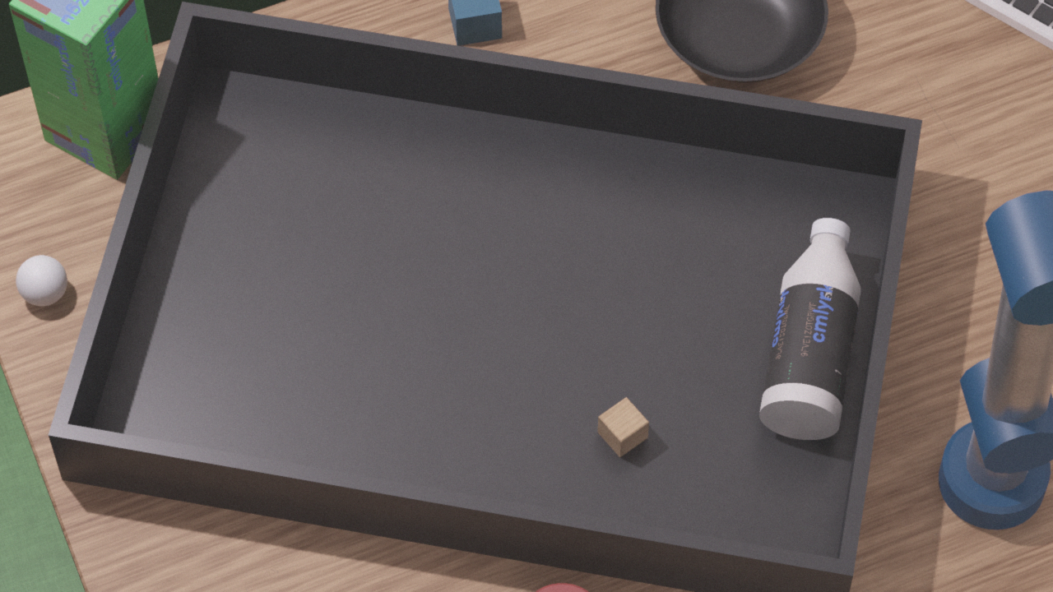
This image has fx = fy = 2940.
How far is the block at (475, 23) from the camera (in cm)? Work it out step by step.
Actual size ≈ 4.2 cm
Edge pixels: (452, 23), (501, 23)
Apparent size = 501 − 452 = 49 px
Depth = focal length × actual size / apparent size = 2940 × 4.2 / 49 = 252.0 cm
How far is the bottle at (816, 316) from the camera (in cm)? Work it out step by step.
Actual size ≈ 18.0 cm
Edge pixels: (796, 438), (833, 218)
Apparent size = √((833 − 796)² + (438 − 218)²) = 223 px
Depth = focal length × actual size / apparent size = 2940 × 18.0 / 223 = 237.3 cm
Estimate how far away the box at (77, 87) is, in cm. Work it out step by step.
Actual size ≈ 9.8 cm
Edge pixels: (33, 96), (156, 72)
Apparent size = √((156 − 33)² + (96 − 72)²) = 125 px
Depth = focal length × actual size / apparent size = 2940 × 9.8 / 125 = 230.5 cm
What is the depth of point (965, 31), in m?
2.45
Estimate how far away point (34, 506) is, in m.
3.04
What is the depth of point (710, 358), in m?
2.29
